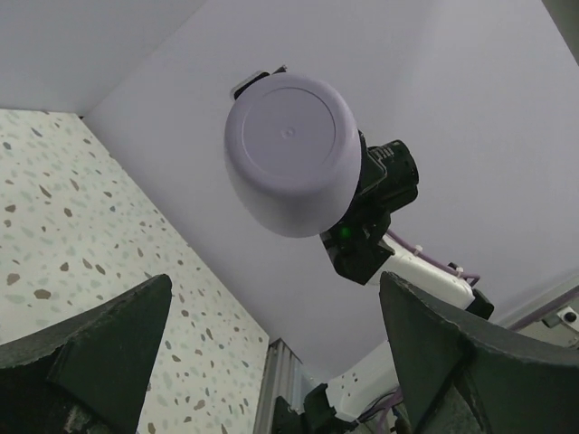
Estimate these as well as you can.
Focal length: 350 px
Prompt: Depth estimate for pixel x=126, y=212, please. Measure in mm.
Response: 715 mm

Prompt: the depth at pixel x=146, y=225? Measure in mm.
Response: 749 mm

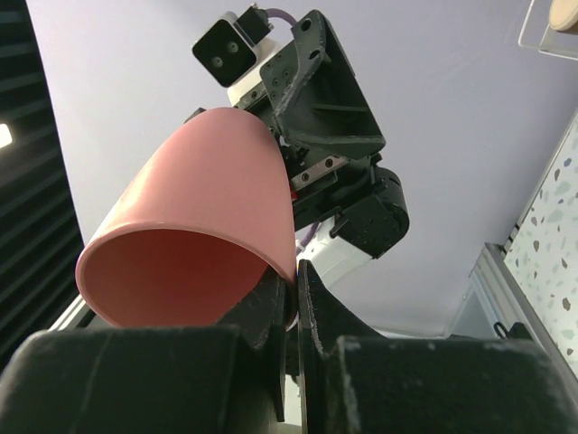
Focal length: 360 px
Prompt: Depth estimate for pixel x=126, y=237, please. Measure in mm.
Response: 149 mm

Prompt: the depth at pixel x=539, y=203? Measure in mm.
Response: 594 mm

